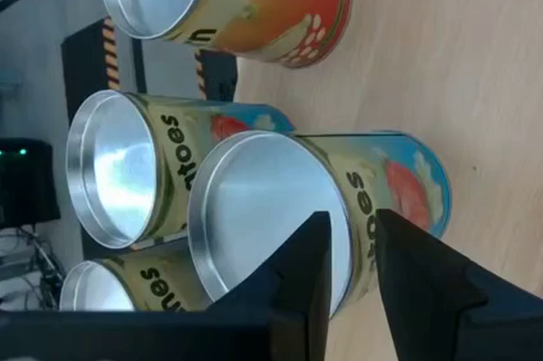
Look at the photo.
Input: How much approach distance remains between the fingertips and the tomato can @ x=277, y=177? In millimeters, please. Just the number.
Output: 38
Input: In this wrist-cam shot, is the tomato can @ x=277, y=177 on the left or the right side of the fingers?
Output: left
